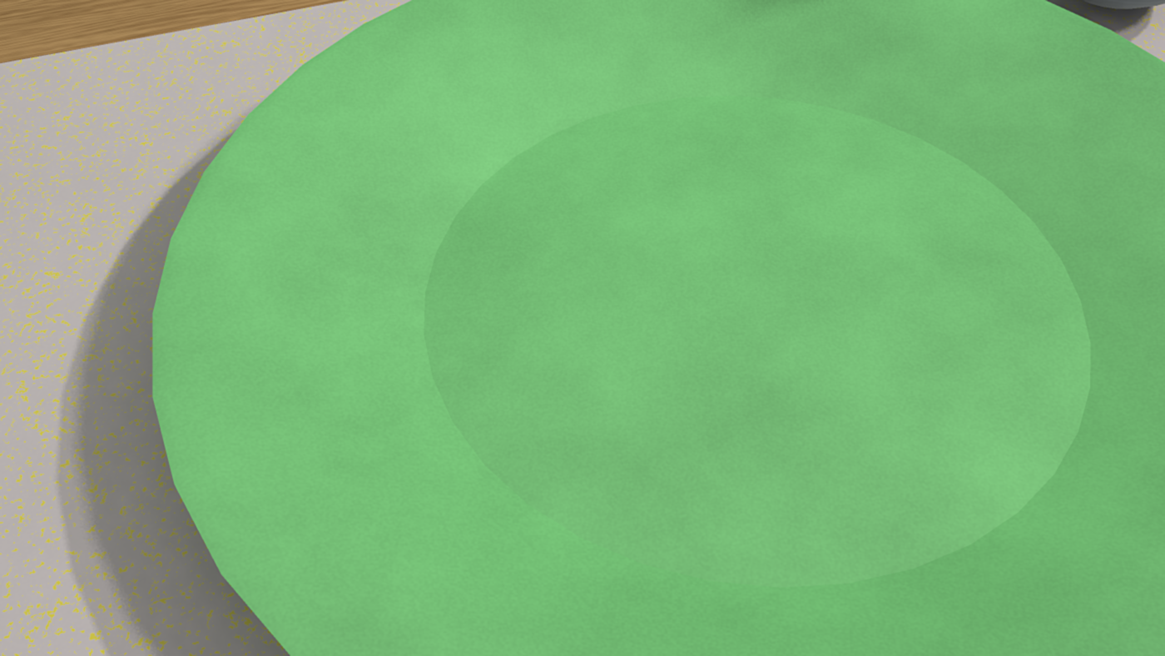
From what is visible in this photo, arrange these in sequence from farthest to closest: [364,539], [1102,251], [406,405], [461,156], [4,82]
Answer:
[4,82], [461,156], [1102,251], [406,405], [364,539]

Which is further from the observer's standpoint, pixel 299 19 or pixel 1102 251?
pixel 299 19

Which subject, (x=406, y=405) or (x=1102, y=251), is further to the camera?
(x=1102, y=251)

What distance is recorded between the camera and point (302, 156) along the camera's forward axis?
297mm

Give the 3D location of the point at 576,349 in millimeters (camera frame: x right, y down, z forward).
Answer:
(-1, 5, 269)

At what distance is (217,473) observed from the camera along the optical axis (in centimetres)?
22.9

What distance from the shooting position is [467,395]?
0.260 m

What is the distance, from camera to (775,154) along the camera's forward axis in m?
0.315

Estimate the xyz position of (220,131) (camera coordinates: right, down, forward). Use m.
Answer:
(-0.101, -0.055, 0.329)

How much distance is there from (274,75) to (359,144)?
60 mm

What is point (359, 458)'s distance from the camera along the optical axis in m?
0.241

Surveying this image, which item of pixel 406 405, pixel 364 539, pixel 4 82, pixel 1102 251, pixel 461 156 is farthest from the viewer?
pixel 4 82

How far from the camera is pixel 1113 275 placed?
280 millimetres

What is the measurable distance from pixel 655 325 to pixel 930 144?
100mm

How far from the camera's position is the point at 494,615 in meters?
0.216

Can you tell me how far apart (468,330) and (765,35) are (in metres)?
0.134

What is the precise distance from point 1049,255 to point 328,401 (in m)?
0.176

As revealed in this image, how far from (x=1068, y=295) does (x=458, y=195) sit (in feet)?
0.496

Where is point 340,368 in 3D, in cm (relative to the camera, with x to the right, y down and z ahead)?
(-5.3, 0.9, 25.8)

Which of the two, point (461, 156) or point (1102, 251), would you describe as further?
point (461, 156)

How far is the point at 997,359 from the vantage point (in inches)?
10.49

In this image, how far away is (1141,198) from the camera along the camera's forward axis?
291 mm

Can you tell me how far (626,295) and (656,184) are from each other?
41 millimetres
